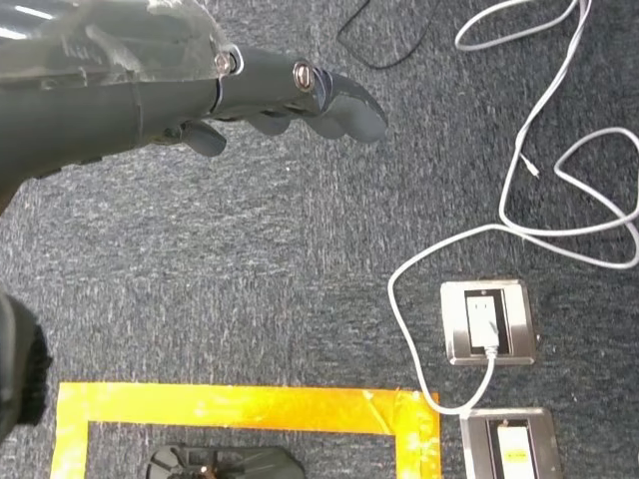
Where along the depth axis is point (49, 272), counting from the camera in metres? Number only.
0.788
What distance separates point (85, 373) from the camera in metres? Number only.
0.739
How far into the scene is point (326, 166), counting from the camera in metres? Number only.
0.760
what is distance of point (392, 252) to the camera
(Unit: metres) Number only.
0.716
